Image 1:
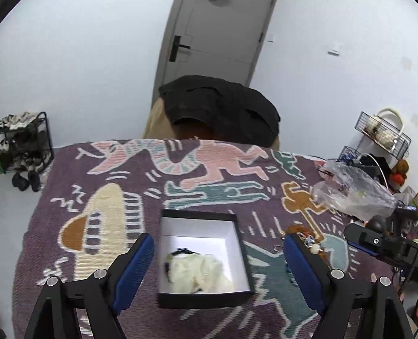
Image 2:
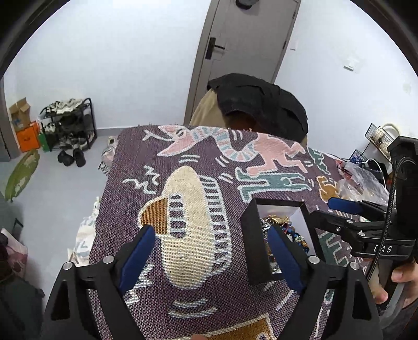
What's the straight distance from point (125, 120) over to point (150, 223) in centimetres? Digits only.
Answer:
162.1
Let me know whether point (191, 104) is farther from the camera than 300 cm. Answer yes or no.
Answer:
No.
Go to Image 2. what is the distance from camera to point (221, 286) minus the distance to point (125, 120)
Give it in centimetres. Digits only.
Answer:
-125.5
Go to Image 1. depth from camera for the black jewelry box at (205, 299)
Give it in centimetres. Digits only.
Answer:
15.7
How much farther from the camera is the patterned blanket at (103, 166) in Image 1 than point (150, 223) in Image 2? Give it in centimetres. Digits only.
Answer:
13.6
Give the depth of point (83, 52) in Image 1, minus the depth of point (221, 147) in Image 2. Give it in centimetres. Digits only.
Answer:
62.1
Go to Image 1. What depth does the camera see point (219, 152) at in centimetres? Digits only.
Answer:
46.8
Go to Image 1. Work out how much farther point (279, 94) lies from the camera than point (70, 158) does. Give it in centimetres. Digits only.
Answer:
98.6
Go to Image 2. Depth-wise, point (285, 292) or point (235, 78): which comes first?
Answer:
point (285, 292)
